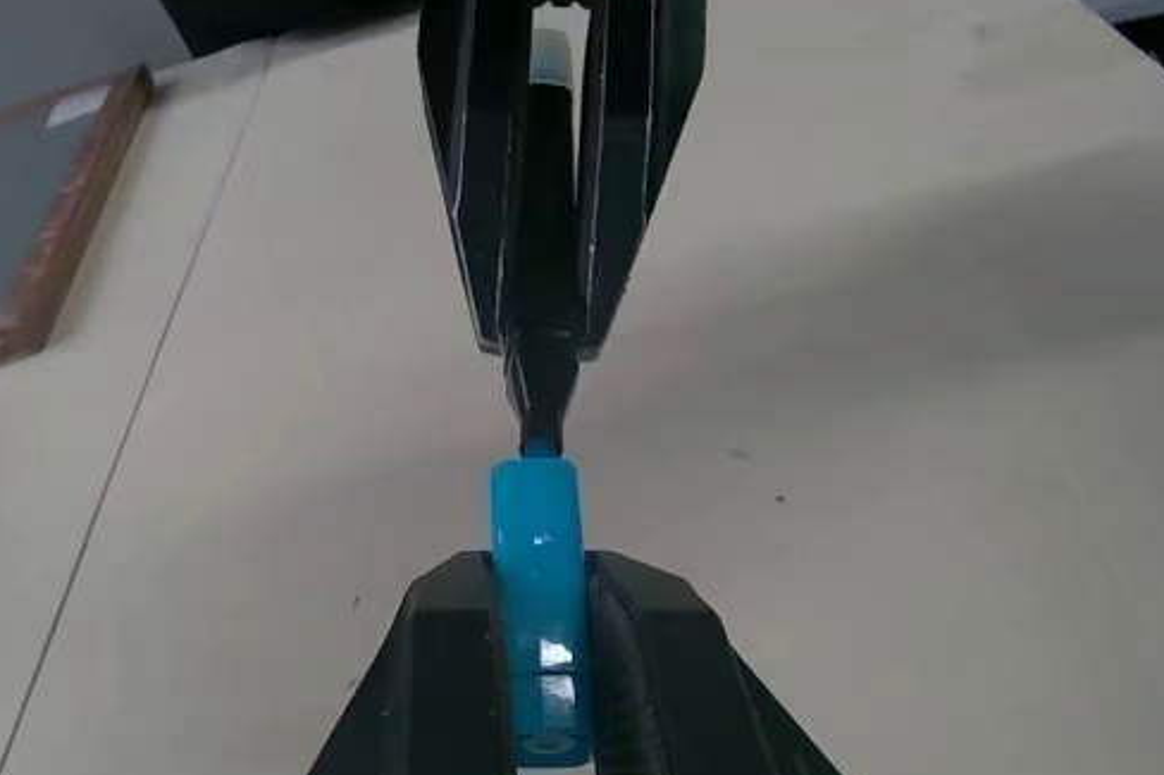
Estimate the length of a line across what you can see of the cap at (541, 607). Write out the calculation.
Real size ≈ 3.3 cm
Edge pixels: (531, 455), (553, 767)
Apparent size = √((553 − 531)² + (767 − 455)²) = 313 px
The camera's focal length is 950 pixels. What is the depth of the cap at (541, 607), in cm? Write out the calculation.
Depth = focal length × real size ÷ apparent size = 950 × 3.3 ÷ 313 = 10.0 cm
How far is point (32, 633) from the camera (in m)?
0.283
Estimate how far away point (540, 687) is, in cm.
9.1
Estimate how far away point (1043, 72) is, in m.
0.337
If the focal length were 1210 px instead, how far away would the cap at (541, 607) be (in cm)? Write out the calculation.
Depth = focal length × real size ÷ apparent size = 1210 × 3.3 ÷ 313 = 12.8 cm
